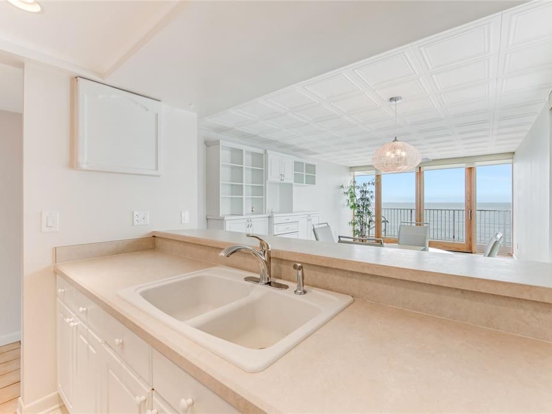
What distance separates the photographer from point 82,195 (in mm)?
1833

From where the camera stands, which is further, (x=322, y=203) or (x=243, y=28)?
(x=322, y=203)

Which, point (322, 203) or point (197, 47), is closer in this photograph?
point (197, 47)

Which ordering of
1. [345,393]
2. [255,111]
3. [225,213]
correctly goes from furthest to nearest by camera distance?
[225,213]
[255,111]
[345,393]

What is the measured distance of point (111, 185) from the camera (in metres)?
1.95

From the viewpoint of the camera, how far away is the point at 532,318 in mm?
689

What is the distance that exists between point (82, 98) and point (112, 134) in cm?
26

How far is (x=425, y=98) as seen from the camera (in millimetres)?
2650

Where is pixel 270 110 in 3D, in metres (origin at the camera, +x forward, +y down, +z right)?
(3.10, -1.14, -0.05)

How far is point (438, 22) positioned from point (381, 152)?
2.02 m

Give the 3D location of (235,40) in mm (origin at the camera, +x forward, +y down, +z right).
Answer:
(1355, -849, -203)

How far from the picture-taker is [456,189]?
6.05m

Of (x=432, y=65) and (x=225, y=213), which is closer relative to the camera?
(x=432, y=65)

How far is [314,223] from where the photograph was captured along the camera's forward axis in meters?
5.66

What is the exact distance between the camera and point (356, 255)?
3.57 feet

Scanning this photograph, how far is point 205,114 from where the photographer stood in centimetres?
245

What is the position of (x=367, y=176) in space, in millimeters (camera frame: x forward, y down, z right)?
(7339, -873, 2614)

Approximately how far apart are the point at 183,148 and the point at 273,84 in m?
1.01

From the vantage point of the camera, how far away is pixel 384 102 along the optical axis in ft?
9.16

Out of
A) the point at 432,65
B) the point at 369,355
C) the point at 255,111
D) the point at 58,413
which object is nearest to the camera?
the point at 369,355

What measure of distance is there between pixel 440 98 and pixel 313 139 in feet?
6.76

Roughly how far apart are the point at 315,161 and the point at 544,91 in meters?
4.07

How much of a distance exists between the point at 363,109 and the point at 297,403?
3.09 metres
